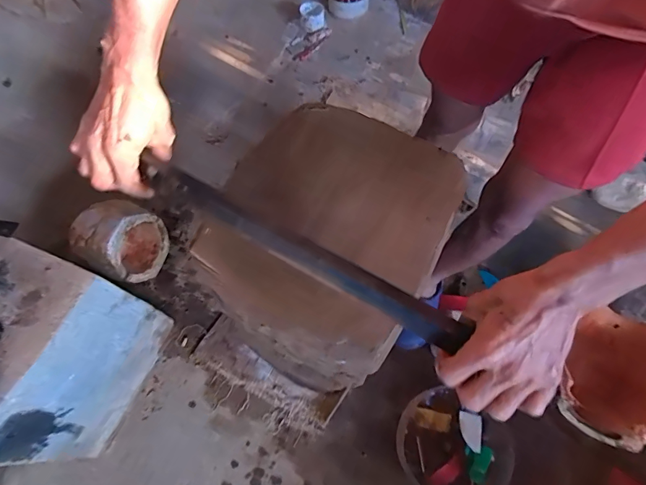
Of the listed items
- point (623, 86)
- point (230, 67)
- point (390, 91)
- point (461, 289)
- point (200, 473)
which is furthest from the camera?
point (230, 67)

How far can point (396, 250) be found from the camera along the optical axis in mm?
568

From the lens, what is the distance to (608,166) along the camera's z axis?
52.2cm

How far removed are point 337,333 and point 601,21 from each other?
0.453 meters

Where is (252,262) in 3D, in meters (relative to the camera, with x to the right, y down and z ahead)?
(-0.099, 0.028, 0.552)

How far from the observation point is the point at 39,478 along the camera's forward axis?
933 mm

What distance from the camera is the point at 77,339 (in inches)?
29.69

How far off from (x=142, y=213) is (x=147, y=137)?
2.240ft

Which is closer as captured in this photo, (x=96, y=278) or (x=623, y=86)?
(x=623, y=86)

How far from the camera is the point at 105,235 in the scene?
0.992m

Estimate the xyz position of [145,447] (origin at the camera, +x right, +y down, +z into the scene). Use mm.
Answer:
(-436, 503, 970)

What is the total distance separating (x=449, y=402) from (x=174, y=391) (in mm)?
696

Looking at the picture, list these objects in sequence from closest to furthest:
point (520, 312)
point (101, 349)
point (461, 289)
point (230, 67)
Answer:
point (520, 312)
point (101, 349)
point (461, 289)
point (230, 67)

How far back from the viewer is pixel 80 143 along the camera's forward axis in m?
0.449

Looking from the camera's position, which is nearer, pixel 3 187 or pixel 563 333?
pixel 563 333

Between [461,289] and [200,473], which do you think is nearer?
[200,473]

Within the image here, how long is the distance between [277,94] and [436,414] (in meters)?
1.169

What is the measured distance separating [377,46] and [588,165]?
1.205 m

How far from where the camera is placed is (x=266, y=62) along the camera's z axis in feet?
5.381

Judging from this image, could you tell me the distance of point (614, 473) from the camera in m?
0.890

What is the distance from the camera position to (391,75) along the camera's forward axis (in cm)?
145.4

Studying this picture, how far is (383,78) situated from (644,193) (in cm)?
90.4

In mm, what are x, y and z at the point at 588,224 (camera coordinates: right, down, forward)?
(811, -54, 1208)
